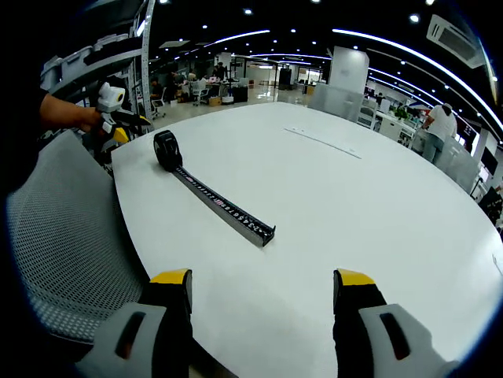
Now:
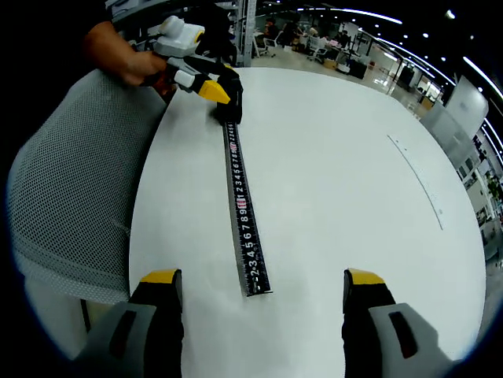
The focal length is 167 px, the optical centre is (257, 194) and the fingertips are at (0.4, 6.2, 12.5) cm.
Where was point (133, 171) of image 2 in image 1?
[112, 222]
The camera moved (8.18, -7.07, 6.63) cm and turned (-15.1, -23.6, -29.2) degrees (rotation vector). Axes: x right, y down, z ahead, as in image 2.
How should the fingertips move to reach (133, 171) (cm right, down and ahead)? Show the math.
In image 1: (112, 222)
Lens distortion: too large to triangulate
Depth ≈ 22.8 cm
Right of the camera ≈ -21.6 cm
Down from the camera ≈ -4.0 cm
From the fingertips = (right, down, depth) - fingertips = (-21.6, -4.0, 22.8) - (0.4, 6.2, 12.5) = (-22.0, -10.2, 10.3) cm
Between the fingers? no
